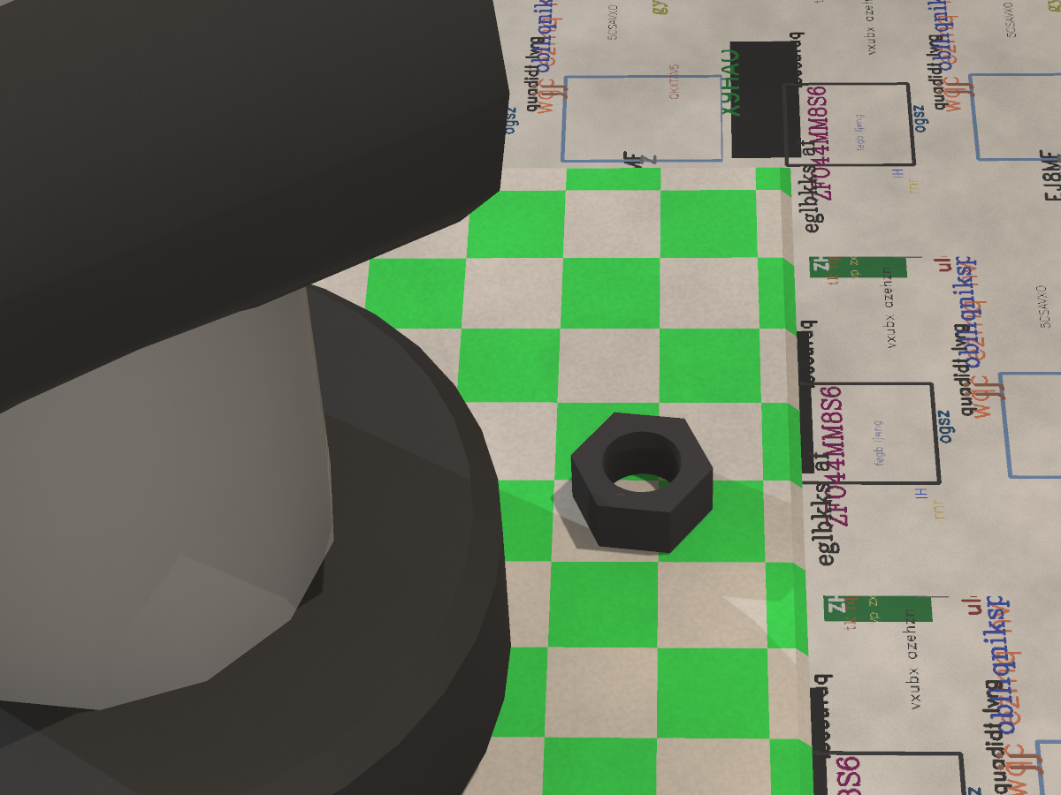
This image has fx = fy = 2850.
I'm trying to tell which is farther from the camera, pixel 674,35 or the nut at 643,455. Pixel 674,35.
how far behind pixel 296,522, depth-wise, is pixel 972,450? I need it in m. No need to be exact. About 0.91 metres.
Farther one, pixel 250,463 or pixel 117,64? Pixel 250,463.
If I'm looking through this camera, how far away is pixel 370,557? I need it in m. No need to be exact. About 0.40 metres.
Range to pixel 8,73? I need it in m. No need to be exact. About 0.30 metres.
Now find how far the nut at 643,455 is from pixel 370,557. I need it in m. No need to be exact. About 0.07 metres.
